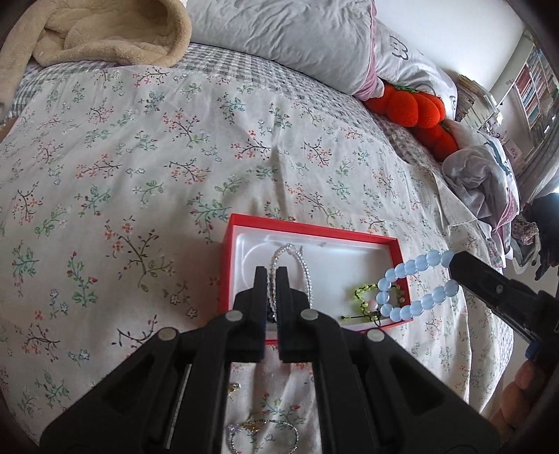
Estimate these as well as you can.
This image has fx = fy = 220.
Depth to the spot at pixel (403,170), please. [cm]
About 41.7 cm
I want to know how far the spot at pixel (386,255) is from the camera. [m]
About 0.205 m
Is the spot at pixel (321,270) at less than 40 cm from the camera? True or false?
True
